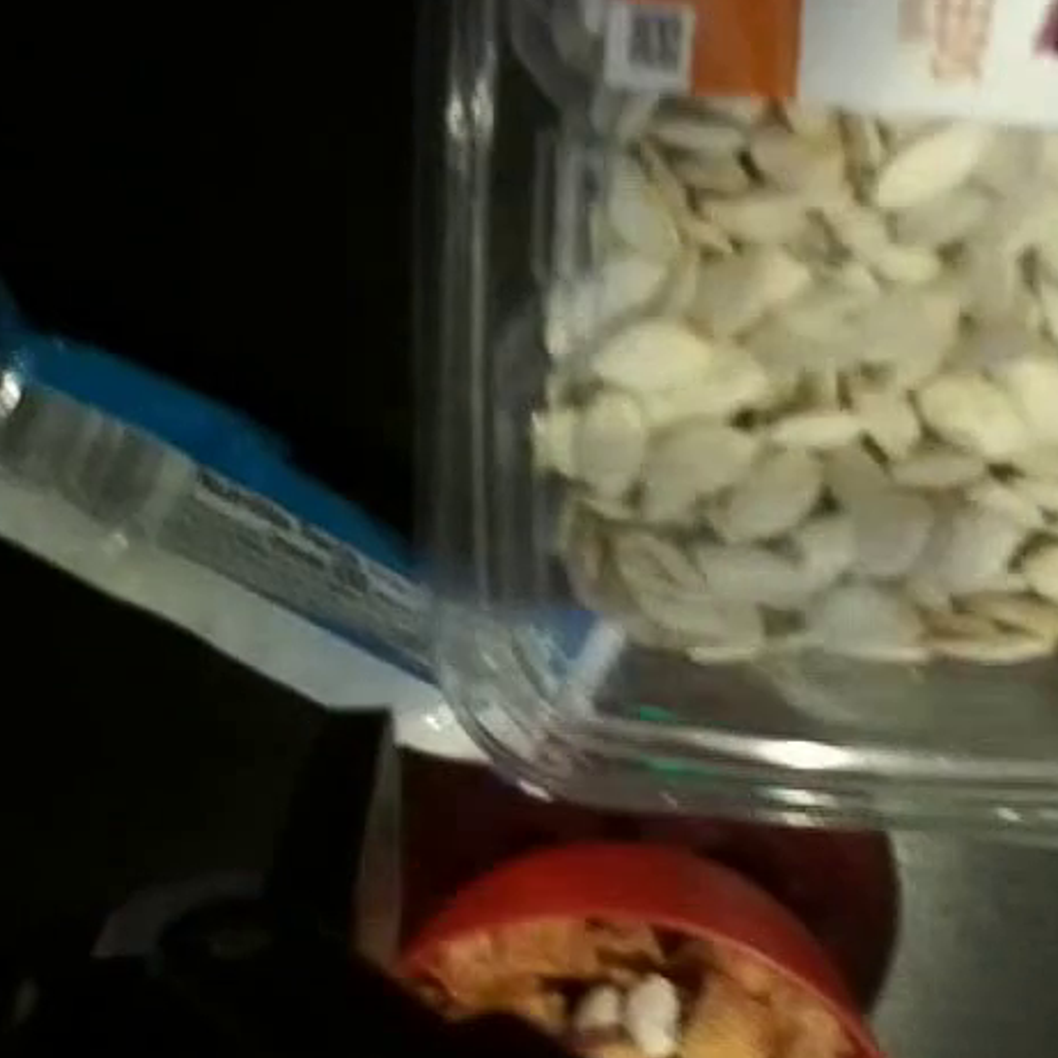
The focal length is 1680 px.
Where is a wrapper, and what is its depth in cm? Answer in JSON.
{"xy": [184, 508], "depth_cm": 32.7}
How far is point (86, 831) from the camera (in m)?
0.368
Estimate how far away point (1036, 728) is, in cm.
27.4
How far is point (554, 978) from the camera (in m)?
0.341
